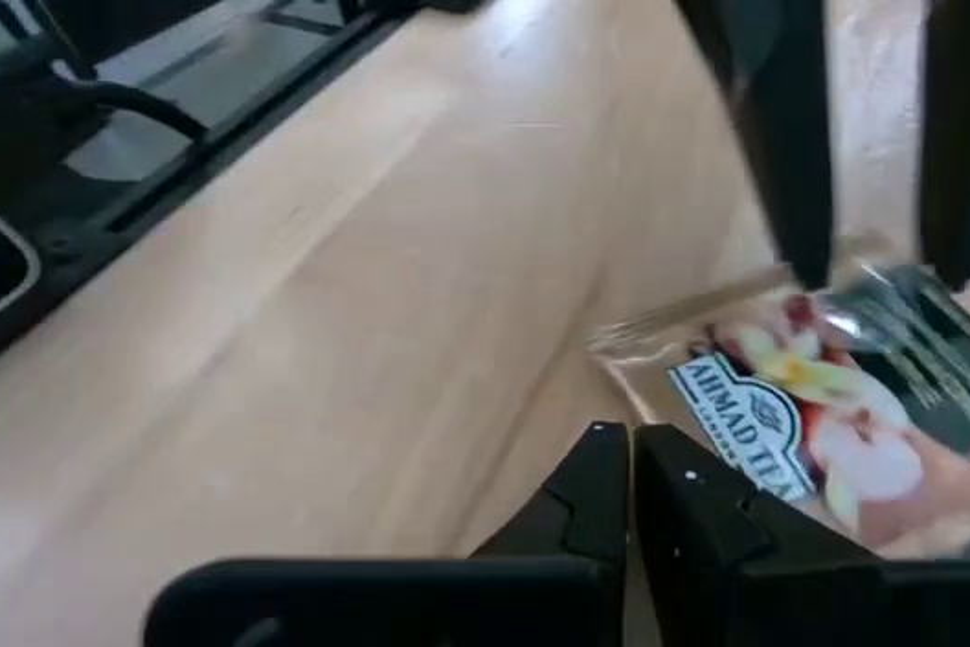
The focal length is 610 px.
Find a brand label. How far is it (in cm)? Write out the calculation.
Position in the image: (744, 412)
Edges: (709, 355), (802, 496)
Size in the image = sqrt((802 - 709)^2 + (496 - 355)^2) = 169 px
True size ≈ 3.2 cm
Distance from the camera = focal length * true size / size in the image = 610 * 3.2 / 169 = 11.6 cm
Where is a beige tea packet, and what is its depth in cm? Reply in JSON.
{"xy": [851, 392], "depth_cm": 11.5}
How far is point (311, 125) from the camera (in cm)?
17.7
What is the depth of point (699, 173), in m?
0.162
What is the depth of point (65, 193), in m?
0.138
